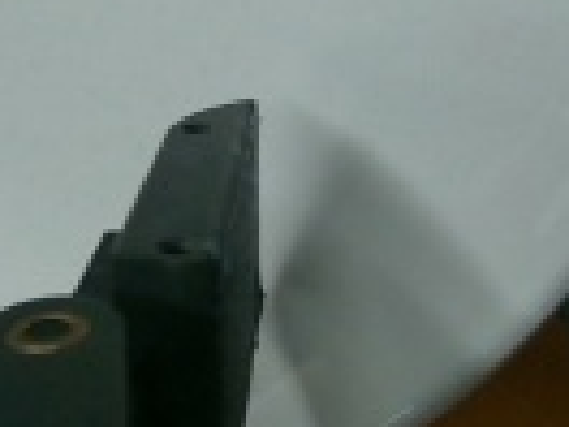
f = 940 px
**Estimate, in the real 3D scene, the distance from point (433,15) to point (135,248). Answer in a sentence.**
Going straight from point (433,15) to point (135,248) covers 4.2 centimetres.

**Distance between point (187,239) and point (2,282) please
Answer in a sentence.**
Point (2,282) lies at a distance from point (187,239) of about 10.5 centimetres.

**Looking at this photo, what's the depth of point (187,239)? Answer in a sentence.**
The distance from the camera to point (187,239) is 7.6 centimetres.

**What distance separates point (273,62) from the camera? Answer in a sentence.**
The camera's distance to point (273,62) comes out to 12.6 centimetres.

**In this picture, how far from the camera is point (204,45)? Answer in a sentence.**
The picture puts point (204,45) at a depth of 14.1 centimetres.

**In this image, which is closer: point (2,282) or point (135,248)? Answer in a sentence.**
Point (2,282) and point (135,248) differ in depth, and the closer of them is point (135,248).

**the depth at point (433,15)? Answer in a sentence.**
The z-distance from the camera to point (433,15) is 9.7 centimetres.

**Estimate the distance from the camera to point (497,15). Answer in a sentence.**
The camera's distance to point (497,15) comes out to 9.1 centimetres.

